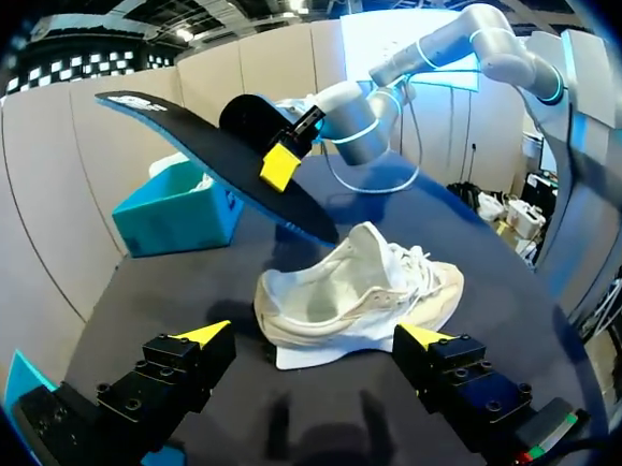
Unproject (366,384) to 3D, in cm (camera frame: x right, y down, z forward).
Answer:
(6.4, 17.7, 21.6)

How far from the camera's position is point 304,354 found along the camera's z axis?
0.230m

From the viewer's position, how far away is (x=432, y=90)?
1.655m

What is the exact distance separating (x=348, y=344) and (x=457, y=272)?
0.598 ft

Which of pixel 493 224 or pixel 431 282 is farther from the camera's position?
pixel 493 224

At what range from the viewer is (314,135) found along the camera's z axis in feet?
0.772

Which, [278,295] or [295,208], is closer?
[295,208]

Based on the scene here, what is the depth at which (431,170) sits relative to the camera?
6.976ft

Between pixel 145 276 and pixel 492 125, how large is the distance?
295.2cm

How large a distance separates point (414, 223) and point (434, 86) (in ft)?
6.706

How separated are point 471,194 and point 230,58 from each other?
9.624ft

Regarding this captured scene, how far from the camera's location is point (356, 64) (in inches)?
57.32

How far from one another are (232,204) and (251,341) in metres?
0.354

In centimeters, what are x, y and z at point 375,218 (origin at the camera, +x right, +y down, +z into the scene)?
(15.1, -3.5, 51.9)

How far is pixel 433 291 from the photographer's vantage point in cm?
24.4

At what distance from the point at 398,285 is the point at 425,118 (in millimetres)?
2272

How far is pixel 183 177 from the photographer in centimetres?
72.6

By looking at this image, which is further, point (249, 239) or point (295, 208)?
point (249, 239)

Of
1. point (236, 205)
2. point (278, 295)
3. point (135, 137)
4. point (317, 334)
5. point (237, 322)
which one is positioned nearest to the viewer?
point (317, 334)

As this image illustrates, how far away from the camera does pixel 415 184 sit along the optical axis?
678 millimetres

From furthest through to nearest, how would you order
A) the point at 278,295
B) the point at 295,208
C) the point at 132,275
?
the point at 132,275 > the point at 278,295 > the point at 295,208

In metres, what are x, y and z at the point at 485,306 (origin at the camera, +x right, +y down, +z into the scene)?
(0.280, 0.117, 0.273)

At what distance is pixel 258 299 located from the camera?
21.6 cm
